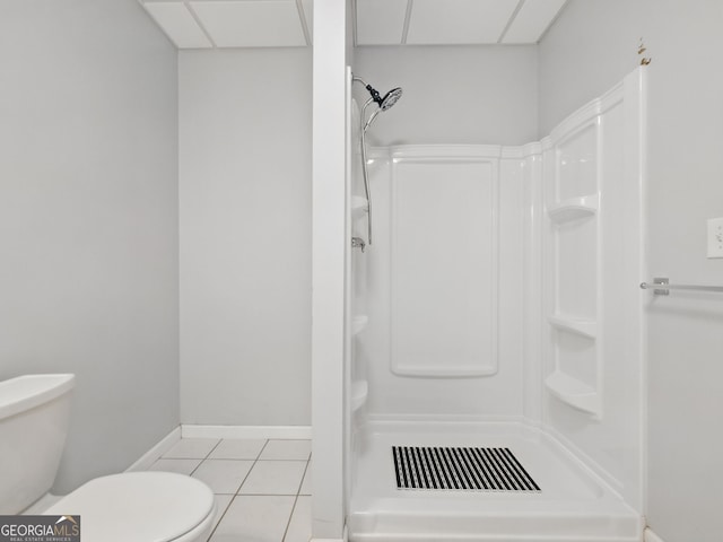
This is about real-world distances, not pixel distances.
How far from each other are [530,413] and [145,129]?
8.52ft

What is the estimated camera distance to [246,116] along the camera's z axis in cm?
227

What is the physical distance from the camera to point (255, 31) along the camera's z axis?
210 centimetres

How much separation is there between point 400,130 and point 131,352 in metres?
1.89

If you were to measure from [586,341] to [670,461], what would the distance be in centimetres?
56

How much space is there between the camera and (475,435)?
2.13 metres

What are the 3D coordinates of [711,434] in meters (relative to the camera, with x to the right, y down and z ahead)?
(1.04, 0.49, 1.12)

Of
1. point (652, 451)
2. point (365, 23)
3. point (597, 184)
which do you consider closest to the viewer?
point (652, 451)

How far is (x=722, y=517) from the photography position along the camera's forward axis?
108 centimetres

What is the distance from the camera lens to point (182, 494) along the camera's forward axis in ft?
3.38

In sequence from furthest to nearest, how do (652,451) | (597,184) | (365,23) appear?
(365,23) → (597,184) → (652,451)

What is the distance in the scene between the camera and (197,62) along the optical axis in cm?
227

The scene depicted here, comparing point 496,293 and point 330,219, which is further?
point 496,293

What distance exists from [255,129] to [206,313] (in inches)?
45.6

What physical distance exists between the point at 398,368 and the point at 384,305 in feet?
1.24

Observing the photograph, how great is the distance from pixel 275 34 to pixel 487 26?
1.19 m

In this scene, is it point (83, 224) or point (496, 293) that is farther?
point (496, 293)

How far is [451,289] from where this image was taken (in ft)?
7.22

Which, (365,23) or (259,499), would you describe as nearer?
(259,499)

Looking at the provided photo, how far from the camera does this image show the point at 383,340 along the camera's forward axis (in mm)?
2223

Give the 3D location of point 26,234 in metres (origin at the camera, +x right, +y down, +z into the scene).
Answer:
(-1.15, -0.13, 1.29)

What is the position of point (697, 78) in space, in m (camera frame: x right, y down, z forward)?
(1.04, -0.60, 1.16)

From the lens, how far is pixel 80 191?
1517mm
